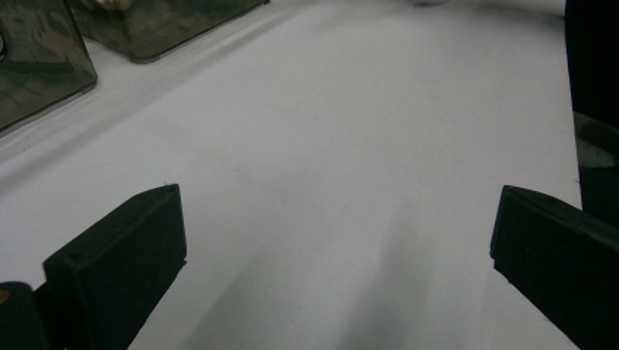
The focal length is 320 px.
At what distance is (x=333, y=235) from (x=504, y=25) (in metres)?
0.33

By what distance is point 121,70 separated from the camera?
0.622ft

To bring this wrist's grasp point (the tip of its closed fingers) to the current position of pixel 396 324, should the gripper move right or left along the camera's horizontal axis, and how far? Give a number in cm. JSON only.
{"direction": "right", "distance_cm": 2.2}

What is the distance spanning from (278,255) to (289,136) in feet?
0.23

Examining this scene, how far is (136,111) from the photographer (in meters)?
0.17

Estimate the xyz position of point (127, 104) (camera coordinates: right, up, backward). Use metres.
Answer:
(-0.099, 0.038, -0.172)

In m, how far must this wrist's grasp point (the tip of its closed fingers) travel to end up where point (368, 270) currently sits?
0.04

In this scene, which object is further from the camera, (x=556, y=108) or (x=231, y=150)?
(x=556, y=108)

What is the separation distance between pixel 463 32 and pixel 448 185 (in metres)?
0.21

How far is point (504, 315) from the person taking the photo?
12.3 cm

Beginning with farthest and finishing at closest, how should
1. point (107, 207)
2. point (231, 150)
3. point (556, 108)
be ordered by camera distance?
1. point (556, 108)
2. point (231, 150)
3. point (107, 207)

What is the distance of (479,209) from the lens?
158 millimetres

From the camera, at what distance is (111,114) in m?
0.17

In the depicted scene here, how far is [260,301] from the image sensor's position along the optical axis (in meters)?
0.11

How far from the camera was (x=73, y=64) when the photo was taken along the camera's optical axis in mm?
160

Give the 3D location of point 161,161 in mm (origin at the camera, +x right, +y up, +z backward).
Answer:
(-70, 6, -150)

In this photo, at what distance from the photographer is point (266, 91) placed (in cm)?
19.6

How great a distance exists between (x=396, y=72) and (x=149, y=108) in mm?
169

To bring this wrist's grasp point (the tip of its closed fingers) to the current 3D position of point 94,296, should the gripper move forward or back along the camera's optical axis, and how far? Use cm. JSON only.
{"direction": "back", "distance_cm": 5.6}

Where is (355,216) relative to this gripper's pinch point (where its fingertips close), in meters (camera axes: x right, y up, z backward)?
(0.011, -0.013, -0.032)

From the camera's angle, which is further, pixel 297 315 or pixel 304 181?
pixel 304 181

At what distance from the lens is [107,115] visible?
0.538ft

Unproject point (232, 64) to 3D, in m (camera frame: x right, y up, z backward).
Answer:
(-0.050, 0.073, -0.210)

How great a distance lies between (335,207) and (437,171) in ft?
0.21

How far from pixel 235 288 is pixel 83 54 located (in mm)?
146

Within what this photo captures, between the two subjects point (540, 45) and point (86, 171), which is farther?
point (540, 45)

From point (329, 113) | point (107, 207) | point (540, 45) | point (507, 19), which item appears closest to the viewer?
point (107, 207)
